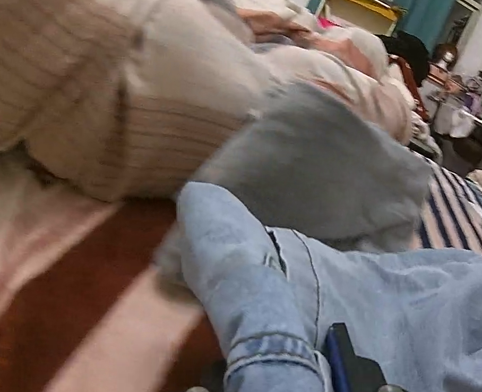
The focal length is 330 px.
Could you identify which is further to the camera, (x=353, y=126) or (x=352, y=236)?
(x=352, y=236)

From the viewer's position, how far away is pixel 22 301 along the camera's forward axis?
0.632 ft

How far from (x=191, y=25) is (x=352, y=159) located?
7.76 inches

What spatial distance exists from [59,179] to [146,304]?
19.2cm

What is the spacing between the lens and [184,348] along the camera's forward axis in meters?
0.212

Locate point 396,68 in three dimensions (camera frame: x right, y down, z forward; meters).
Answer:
(0.906, -0.819, 1.727)

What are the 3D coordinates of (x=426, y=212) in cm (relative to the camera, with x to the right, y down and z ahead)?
(41.8, 2.6, 65.5)

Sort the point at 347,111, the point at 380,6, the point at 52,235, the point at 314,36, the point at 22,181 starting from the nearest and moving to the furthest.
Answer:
the point at 347,111 → the point at 52,235 → the point at 22,181 → the point at 314,36 → the point at 380,6

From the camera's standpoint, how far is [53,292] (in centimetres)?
21.1

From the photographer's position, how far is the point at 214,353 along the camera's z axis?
0.215m

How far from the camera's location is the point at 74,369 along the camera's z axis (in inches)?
6.65

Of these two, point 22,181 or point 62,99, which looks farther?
point 22,181

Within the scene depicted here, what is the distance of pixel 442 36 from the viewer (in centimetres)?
231.1

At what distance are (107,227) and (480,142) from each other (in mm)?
1737

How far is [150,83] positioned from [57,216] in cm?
15.0

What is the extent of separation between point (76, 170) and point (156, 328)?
17.3cm

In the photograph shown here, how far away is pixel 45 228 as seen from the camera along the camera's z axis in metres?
0.262

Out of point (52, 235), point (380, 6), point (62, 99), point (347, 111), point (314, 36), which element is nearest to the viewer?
point (347, 111)

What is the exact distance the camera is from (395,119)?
2.299 ft

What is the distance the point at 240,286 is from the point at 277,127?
5.46 inches

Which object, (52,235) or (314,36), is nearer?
(52,235)

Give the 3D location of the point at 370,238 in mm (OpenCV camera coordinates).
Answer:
(146, 46, 347)

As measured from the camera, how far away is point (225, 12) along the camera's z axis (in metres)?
0.321
